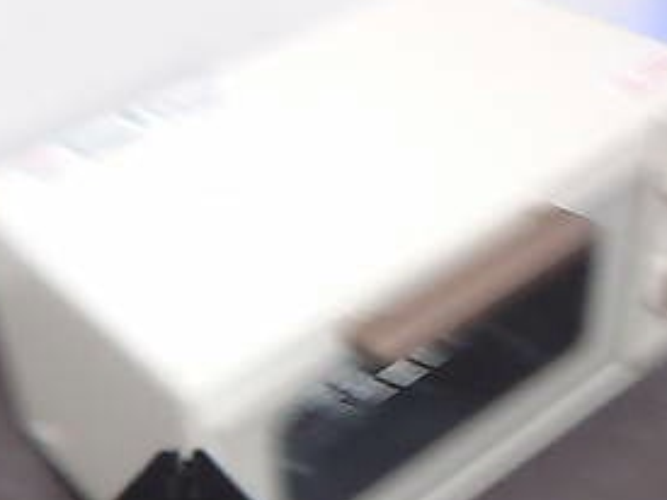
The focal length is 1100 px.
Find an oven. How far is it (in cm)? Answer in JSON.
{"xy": [187, 192], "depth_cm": 53.6}
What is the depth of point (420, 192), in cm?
51.4
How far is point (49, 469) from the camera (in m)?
0.681
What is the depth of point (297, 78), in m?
0.612
